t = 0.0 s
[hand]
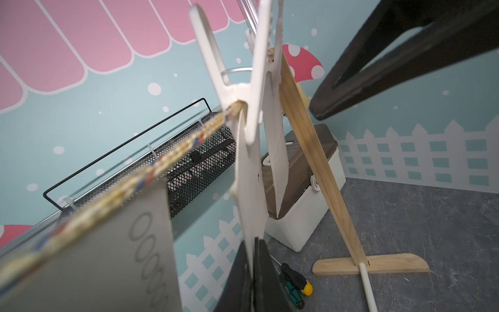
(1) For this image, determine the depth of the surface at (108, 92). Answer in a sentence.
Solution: I'd say 40.6 centimeters.
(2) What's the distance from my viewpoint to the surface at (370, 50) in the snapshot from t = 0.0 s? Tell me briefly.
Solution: Estimated at 8.9 centimeters.
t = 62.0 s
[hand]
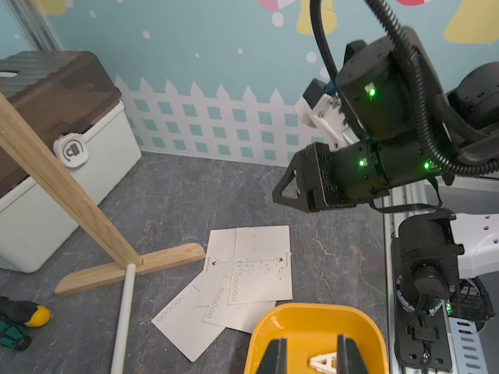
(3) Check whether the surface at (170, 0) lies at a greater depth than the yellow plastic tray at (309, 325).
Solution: Yes.
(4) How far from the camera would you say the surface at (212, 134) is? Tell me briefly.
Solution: 72.8 centimeters.
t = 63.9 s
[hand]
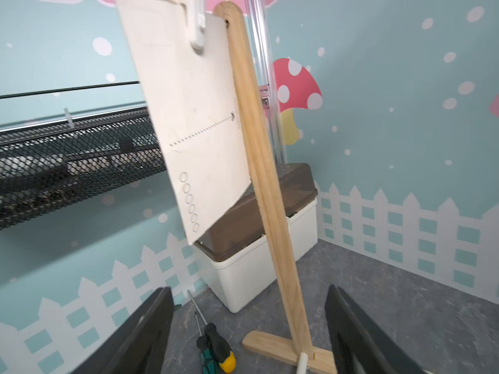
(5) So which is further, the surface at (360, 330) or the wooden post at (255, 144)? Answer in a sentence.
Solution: My answer is the wooden post at (255, 144).
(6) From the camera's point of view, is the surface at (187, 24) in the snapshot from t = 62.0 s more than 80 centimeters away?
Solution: No.
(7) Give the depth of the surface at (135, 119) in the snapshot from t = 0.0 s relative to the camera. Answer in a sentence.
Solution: It's about 43.3 centimeters away.
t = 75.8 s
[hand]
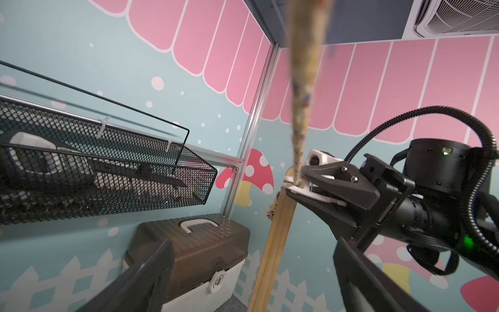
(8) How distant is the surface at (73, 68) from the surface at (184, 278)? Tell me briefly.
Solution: Best guess: 44.6 centimeters.
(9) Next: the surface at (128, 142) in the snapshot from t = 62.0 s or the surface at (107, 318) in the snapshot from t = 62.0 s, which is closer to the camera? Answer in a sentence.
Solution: The surface at (107, 318) in the snapshot from t = 62.0 s is closer to the camera.
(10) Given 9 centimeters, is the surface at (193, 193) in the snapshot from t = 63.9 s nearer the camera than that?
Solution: No.
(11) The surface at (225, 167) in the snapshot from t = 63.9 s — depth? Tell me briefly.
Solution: Close to 18.5 centimeters.
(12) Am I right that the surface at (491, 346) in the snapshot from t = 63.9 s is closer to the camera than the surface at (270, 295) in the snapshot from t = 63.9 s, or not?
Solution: Yes.
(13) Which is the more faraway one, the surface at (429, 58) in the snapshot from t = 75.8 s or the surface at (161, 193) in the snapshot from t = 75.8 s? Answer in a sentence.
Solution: The surface at (429, 58) in the snapshot from t = 75.8 s is more distant.
